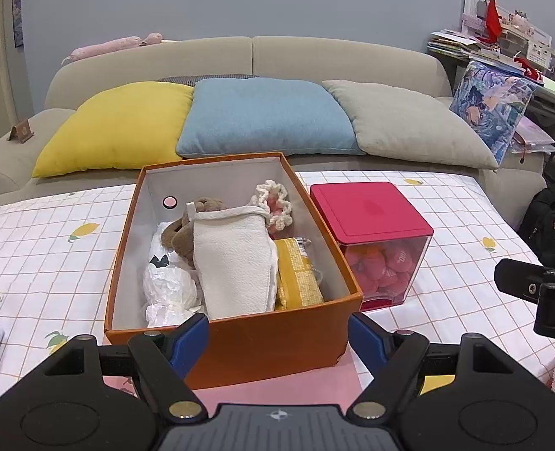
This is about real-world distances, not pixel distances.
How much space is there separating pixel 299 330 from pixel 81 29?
1672 millimetres

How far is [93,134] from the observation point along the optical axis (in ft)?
2.087

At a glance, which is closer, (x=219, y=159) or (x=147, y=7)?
(x=219, y=159)

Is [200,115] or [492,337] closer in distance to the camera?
[492,337]

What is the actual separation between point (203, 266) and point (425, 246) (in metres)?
0.254

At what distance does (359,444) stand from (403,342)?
0.164ft

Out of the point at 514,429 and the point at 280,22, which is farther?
the point at 280,22

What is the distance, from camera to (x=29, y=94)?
1.232 metres

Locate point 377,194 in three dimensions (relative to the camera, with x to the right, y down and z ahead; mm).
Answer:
(122, -40, 370)

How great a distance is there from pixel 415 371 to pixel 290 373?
0.255 metres

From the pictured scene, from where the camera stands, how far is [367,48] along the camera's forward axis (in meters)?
1.238

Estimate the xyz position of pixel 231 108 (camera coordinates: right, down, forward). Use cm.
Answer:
(-10.9, -27.9, 70.7)

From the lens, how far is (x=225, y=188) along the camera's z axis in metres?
0.478

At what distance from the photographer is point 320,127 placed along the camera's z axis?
689 mm

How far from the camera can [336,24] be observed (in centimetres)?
127.3

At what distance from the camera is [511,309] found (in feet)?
1.182

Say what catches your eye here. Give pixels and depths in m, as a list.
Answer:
- brown plush toy (183, 241): 0.362 m
- open orange box (260, 344): 0.250 m
- cream cloth pouch (235, 266): 0.299 m
- yellow packet (298, 275): 0.307 m
- red lid (369, 216): 0.332 m

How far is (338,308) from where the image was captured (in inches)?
9.54
